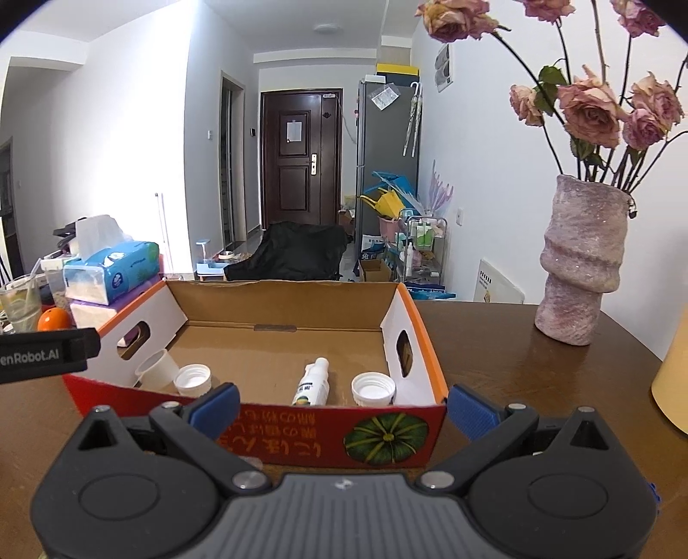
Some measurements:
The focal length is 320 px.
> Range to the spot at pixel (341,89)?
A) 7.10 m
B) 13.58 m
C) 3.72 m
C
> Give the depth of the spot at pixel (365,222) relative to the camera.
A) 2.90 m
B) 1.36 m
A
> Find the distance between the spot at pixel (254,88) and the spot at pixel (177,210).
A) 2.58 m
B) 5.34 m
A
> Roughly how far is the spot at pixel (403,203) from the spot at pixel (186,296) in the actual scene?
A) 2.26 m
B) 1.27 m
A
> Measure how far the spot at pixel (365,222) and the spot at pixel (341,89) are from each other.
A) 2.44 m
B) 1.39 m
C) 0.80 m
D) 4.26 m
A
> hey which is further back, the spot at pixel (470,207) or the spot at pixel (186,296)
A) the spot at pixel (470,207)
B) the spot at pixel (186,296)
A
